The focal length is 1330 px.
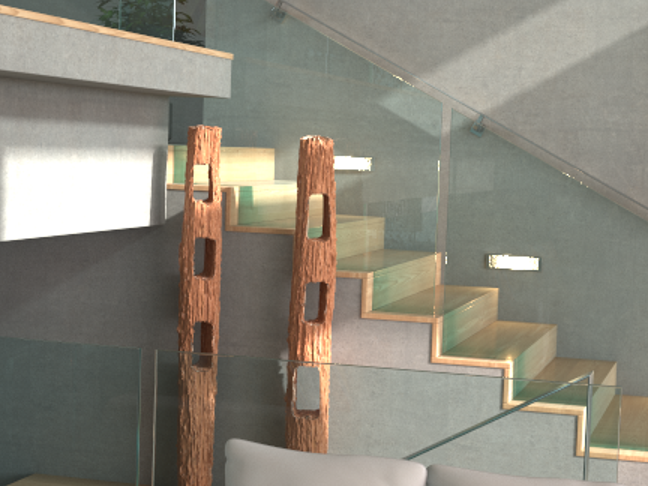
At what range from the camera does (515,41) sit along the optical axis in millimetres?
6913

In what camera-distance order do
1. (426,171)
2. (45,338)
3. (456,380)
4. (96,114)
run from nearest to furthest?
1. (456,380)
2. (96,114)
3. (426,171)
4. (45,338)

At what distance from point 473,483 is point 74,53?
2.34 meters

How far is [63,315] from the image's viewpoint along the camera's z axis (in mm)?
6232

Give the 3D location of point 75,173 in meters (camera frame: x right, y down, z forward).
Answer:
(-0.96, -0.27, 5.24)

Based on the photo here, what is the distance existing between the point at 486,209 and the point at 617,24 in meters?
1.66

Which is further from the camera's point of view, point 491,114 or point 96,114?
point 491,114

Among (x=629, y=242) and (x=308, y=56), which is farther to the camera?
(x=308, y=56)

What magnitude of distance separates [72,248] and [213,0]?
4.29 ft

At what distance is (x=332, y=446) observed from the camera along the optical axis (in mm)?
3699

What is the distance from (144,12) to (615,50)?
2548 millimetres

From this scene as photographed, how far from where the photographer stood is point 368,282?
578 cm

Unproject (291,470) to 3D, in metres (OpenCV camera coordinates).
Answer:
(-0.07, 0.52, 3.04)

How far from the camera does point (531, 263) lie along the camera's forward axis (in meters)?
5.62

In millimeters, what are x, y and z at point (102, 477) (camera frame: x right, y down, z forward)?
(-642, 685, 3924)

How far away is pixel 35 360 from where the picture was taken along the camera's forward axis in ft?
13.0

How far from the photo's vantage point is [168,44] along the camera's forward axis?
5271 mm

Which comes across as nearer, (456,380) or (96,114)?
(456,380)

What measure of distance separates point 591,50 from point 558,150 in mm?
546

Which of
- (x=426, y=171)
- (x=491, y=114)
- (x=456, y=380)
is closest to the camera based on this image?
(x=456, y=380)

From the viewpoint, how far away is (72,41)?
457 cm

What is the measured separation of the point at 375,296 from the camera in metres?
5.85

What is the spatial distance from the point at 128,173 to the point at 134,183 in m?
0.07
